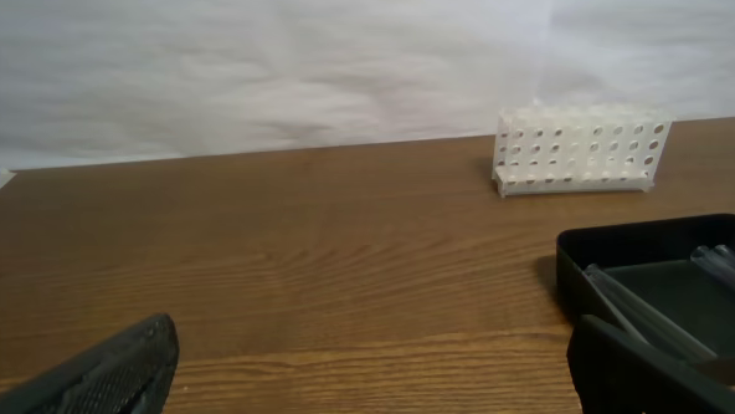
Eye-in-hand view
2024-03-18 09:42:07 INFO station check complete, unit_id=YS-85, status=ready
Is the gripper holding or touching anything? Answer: No, the gripper's jaws are open and nothing is between them.
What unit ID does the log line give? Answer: The unit ID in the log line is YS-85.
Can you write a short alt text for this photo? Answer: A wooden tabletop with a white holder full of round holes and a black container of clear tubes, seen from between two dark gripper jaws.
Is the tray seen at x=658, y=230 on the gripper's right or left side? Answer: right
How far ahead of your fingertips is the tray seen at x=658, y=230, counting only the way the gripper faces? Give it in millimetres. Just the number. Answer: 232
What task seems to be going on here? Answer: It looks like clear tubes are to be moved between a container and a rack, though the photo doesn't show which way.
